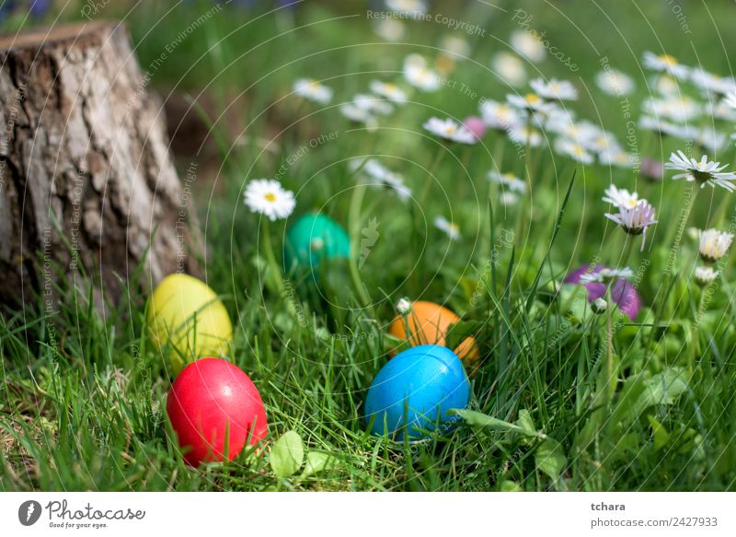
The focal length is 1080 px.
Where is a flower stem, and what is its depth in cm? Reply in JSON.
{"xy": [671, 262], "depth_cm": 57.1}
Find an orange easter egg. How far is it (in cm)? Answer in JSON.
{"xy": [433, 331], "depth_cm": 58.9}
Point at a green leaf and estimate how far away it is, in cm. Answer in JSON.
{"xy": [491, 423], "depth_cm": 52.1}
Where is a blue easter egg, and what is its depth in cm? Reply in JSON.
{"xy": [417, 392], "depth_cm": 53.1}
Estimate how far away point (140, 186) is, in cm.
65.3
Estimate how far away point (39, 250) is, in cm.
61.6
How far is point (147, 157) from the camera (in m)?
0.661
